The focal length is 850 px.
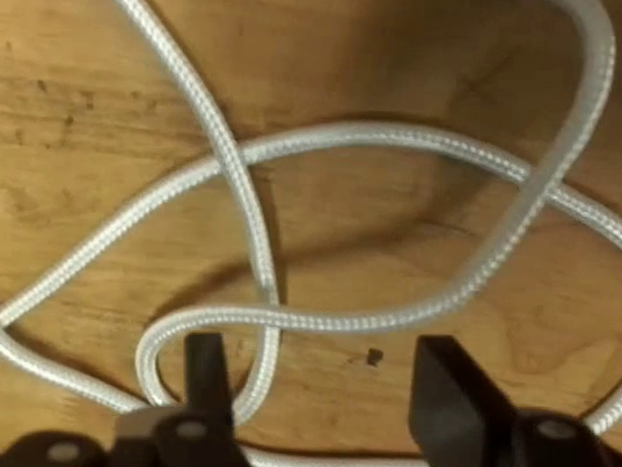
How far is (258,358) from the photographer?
25.6 cm

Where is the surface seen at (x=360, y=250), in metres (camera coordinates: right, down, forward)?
(0.013, 0.005, 0.242)

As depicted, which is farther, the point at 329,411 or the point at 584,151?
the point at 329,411

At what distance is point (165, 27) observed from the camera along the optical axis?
212 mm

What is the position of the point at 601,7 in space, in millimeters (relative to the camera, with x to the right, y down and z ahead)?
(66, -52, 214)

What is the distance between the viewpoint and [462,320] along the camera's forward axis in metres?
0.254

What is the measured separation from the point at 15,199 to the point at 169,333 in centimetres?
6.0

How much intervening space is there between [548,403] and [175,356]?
11.3cm

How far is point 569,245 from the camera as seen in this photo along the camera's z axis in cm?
24.3

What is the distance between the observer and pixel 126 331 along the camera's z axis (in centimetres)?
25.7

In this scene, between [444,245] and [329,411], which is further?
[329,411]

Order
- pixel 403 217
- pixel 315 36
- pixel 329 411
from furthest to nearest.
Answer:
1. pixel 329 411
2. pixel 403 217
3. pixel 315 36

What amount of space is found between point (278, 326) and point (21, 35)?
0.108 m

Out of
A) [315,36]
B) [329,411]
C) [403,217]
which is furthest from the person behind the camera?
[329,411]

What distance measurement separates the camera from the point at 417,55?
21.8 centimetres

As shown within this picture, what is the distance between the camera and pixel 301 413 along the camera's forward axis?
27.1 centimetres

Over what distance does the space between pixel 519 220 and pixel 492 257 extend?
0.012m

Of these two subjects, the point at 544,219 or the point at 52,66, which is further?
the point at 544,219

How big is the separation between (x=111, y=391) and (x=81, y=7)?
0.394 ft

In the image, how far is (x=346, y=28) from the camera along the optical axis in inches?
8.42

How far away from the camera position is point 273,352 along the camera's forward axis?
255 mm

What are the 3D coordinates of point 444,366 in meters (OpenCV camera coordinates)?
(0.023, 0.024, 0.157)

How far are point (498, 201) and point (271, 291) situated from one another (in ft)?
0.214
